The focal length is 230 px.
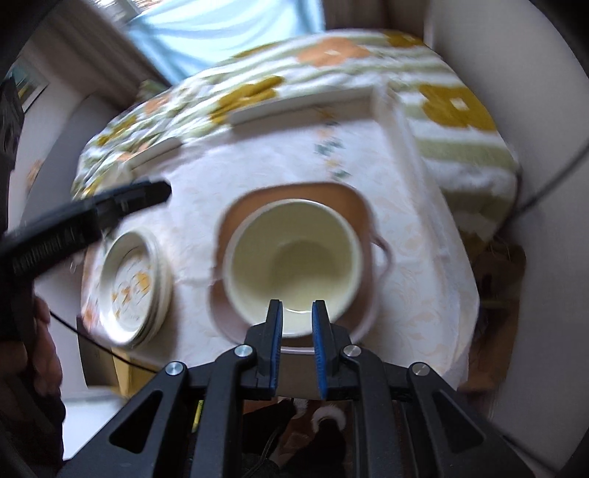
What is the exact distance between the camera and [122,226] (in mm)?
365

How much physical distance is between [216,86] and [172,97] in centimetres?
30.0

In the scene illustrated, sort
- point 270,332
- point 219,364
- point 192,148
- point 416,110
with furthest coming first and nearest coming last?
point 416,110, point 192,148, point 270,332, point 219,364

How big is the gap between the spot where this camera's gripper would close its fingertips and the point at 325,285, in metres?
0.070

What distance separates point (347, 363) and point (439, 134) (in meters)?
0.594

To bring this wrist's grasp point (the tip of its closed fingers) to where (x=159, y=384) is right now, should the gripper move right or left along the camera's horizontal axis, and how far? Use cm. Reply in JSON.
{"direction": "left", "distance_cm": 4.6}

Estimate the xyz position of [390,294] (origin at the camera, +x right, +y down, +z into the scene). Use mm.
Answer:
(92, 42, 204)

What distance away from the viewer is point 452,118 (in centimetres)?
42.2

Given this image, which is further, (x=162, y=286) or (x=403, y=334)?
(x=162, y=286)

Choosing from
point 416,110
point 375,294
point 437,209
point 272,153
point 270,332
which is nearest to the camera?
point 270,332

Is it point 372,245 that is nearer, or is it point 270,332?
point 270,332

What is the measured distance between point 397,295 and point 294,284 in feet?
0.332

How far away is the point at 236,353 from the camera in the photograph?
0.075 meters

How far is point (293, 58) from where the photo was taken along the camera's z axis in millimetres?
681

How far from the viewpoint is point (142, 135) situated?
0.787 meters

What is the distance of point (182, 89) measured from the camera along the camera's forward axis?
0.816m

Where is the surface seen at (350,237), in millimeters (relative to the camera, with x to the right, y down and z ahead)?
(40, -10, 163)

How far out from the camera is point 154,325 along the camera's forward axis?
23.4cm

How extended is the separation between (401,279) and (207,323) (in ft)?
0.723

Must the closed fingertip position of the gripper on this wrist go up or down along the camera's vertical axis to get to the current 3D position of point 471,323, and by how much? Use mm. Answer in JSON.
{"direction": "down", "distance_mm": 24}

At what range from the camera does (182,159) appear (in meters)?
0.358

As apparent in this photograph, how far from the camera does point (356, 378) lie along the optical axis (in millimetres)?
66

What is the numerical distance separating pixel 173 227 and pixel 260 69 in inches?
32.59

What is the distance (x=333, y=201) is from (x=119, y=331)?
0.353 metres

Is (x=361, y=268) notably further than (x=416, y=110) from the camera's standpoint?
No

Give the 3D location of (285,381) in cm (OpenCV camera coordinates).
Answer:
(-1.0, 13.2, 20.2)

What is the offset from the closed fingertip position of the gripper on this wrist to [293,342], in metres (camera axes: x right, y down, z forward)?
(-0.002, 0.027, 0.019)
